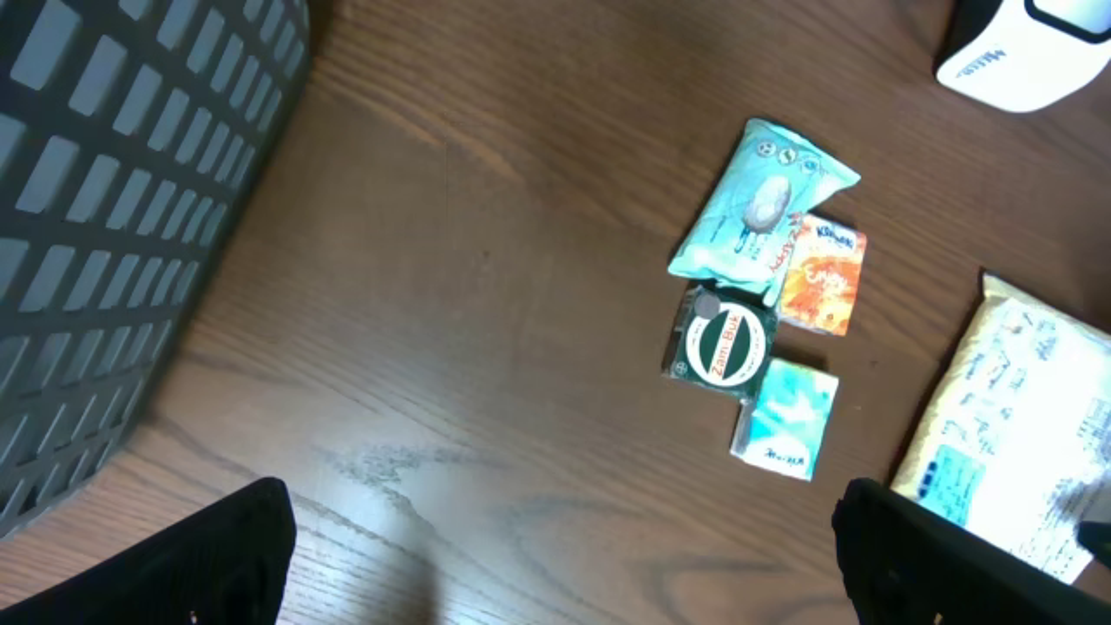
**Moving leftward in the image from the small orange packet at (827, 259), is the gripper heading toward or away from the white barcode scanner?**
Away from.

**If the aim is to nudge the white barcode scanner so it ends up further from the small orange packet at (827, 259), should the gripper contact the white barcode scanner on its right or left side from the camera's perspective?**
Left.

